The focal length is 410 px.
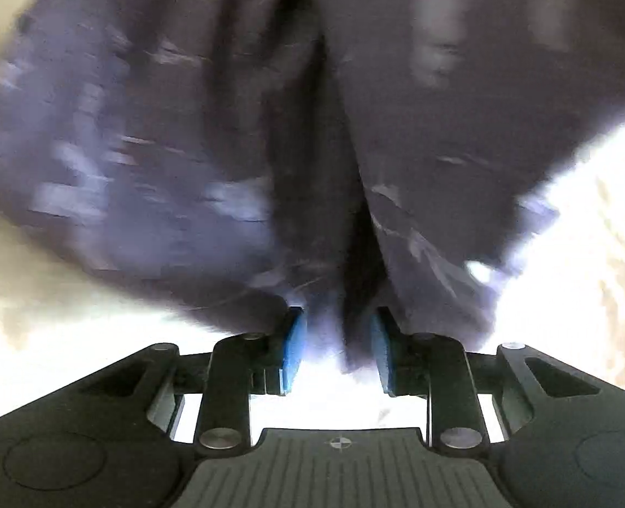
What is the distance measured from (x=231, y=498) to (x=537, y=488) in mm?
44

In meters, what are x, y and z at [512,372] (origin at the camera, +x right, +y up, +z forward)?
(0.043, -0.027, 0.079)

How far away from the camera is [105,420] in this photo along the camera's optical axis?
0.06m

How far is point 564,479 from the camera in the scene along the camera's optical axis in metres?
0.05

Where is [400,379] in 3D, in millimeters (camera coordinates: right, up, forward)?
(22, -33, 99)

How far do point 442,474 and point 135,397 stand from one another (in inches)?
2.28

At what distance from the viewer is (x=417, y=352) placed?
3.97 inches

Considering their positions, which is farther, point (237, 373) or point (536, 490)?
point (237, 373)

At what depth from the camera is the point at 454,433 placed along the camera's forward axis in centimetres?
6.3

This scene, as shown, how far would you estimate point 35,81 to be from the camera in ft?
0.40

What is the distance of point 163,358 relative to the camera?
90 mm

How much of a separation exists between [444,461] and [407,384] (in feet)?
0.14

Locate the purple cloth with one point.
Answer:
(246, 90)

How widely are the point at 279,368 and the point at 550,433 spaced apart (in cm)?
6.7

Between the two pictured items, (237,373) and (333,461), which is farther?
(237,373)

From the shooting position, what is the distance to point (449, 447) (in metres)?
0.06

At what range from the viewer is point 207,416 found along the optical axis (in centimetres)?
7.0
